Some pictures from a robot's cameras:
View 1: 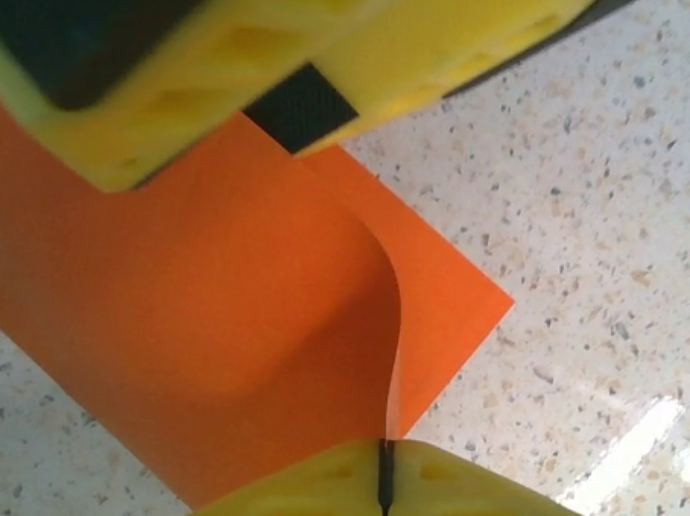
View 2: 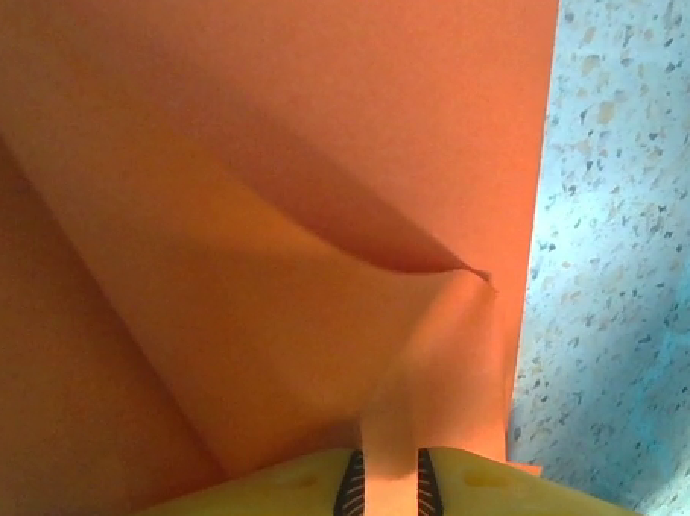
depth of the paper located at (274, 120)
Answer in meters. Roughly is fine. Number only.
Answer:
0.07
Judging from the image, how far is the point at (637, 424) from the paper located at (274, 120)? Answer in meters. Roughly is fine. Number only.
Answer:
0.13
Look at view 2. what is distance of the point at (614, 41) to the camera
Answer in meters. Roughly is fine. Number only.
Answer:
0.09
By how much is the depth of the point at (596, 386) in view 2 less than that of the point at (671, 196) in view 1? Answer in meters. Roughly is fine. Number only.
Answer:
0.04
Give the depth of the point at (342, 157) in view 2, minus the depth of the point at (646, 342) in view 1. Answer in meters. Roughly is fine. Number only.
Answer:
-0.09
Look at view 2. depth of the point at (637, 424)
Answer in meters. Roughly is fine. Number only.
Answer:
0.15
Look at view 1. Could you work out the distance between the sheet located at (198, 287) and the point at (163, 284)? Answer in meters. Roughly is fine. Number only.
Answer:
0.01
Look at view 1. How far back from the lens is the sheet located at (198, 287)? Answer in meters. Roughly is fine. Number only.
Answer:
0.16
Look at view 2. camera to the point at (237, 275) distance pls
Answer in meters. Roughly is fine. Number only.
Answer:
0.07
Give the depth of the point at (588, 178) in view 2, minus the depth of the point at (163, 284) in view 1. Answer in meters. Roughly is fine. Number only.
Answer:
-0.06
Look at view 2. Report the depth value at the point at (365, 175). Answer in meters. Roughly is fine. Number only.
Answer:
0.07
